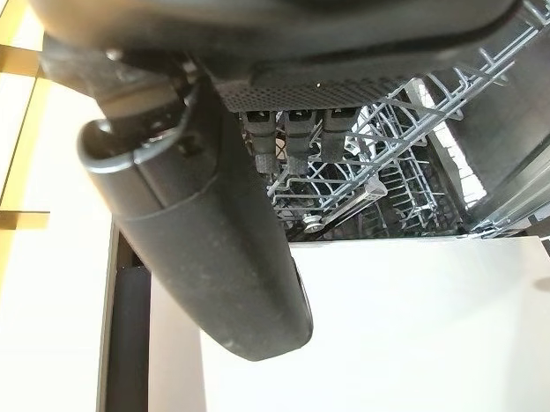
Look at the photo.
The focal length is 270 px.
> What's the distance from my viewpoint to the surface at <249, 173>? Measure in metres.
0.056 metres
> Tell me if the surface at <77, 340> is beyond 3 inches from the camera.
yes
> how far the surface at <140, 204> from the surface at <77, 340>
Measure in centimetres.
17.4 centimetres
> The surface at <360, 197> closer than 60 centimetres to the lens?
yes
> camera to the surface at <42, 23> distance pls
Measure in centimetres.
4.0 centimetres
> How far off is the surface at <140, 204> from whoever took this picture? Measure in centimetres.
4.7 centimetres
